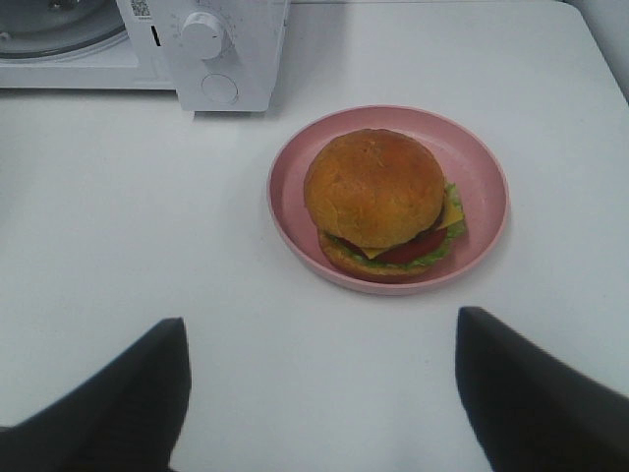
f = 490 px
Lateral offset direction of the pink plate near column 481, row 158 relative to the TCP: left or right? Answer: right
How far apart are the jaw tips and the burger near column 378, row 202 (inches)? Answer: 8.9 inches
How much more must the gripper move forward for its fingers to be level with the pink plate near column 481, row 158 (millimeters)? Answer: 336 millimeters
